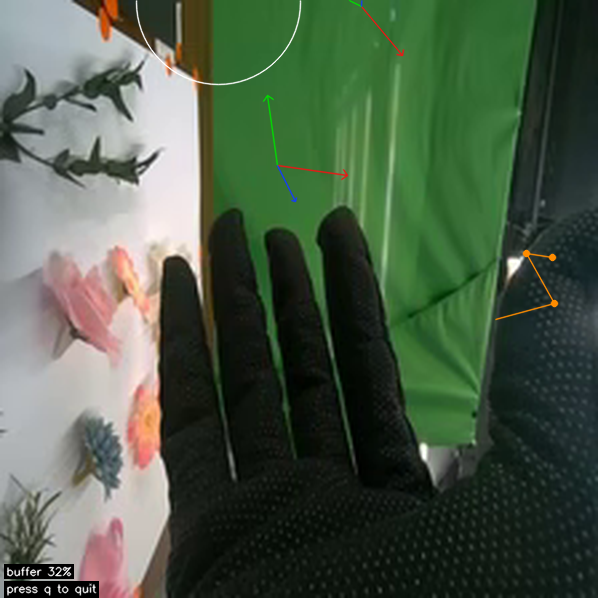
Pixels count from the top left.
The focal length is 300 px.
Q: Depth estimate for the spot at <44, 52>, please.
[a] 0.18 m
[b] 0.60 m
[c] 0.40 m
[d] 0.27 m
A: [a] 0.18 m
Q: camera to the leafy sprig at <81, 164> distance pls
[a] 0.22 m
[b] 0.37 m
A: [a] 0.22 m
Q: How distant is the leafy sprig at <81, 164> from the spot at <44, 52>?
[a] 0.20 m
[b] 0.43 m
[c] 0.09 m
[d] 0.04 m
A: [d] 0.04 m
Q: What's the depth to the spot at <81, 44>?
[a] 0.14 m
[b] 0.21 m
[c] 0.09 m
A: [b] 0.21 m
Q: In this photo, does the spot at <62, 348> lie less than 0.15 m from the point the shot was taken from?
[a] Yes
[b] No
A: [b] No
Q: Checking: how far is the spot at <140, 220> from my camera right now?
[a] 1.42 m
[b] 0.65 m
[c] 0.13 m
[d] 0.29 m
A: [d] 0.29 m
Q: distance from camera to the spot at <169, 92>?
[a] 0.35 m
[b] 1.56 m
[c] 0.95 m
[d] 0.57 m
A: [a] 0.35 m
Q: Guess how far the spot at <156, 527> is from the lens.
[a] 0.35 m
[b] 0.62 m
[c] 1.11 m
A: [a] 0.35 m
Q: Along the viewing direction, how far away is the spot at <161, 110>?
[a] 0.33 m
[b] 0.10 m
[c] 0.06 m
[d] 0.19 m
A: [a] 0.33 m
